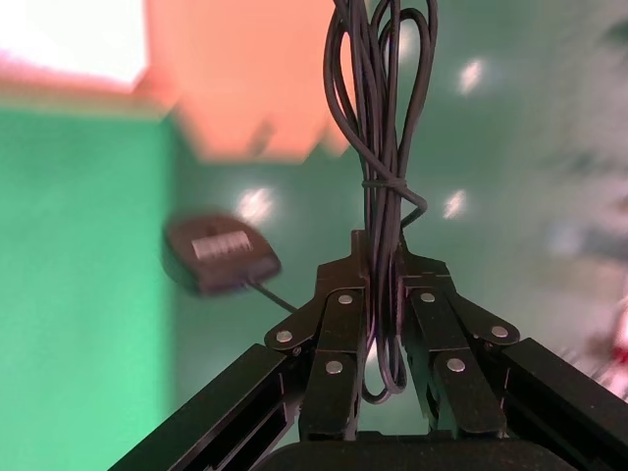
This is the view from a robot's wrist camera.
Point (x=266, y=419) appears at a camera distance of 9.2 cm.
Of point (x=418, y=448) and point (x=392, y=215), the one with the larger depth is point (x=392, y=215).
Comparing how far point (x=336, y=285) and point (x=223, y=408) are from the camera, the nearer is point (x=223, y=408).
Seen from the camera, point (x=275, y=343) lies at a depth of 10.0 cm.
The camera is separated from point (x=237, y=443) by 8.6 cm.
